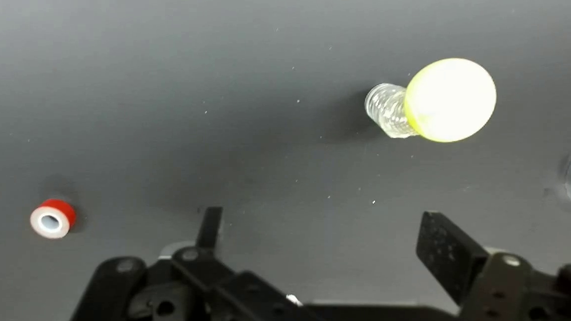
Question: To slide the yellow ball away from the red tape roll, which way do I push it, right or left, from the camera's view?
Answer: right

Question: Were the yellow ball swapped with the red tape roll, would the yellow ball move toward the left side of the frame?
Answer: yes

Question: If a background remover erased everything farther away than the nearer of the red tape roll and the yellow ball, would the red tape roll survive?
Answer: no

Question: With a gradient filter shading the upper part of the frame, which of the yellow ball or the red tape roll receives heavier shading?
Answer: the yellow ball

Question: If the yellow ball were put where the red tape roll is and the red tape roll where the yellow ball is, would the red tape roll be moving toward the camera?
Answer: yes

